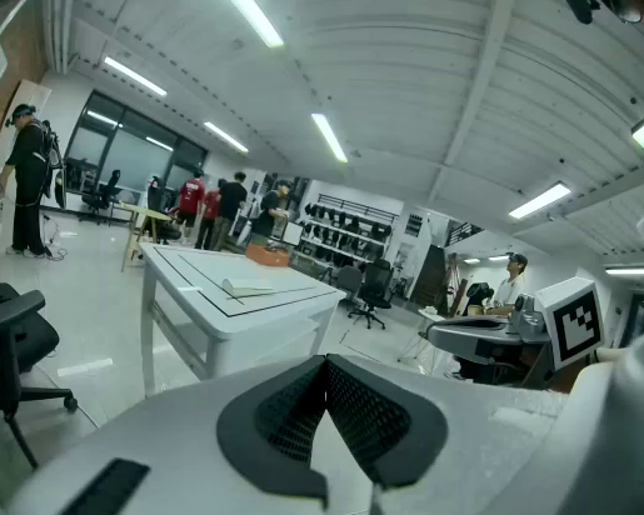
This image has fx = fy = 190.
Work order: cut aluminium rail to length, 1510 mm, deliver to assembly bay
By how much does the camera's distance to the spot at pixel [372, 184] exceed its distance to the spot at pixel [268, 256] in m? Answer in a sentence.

It's 3.26 metres farther away.

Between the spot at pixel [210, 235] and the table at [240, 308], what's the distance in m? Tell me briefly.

Around 3.81 metres, point to point.

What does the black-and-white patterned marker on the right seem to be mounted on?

A white, box-like block

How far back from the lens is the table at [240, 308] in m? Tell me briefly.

0.44 metres, roughly.

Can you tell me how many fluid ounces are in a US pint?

There are 16 US fluid ounces in a US pint.

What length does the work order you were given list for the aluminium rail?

1510 mm

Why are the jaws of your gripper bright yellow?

They aren't yellow; they're black.

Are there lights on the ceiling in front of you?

Yes, several long ones.

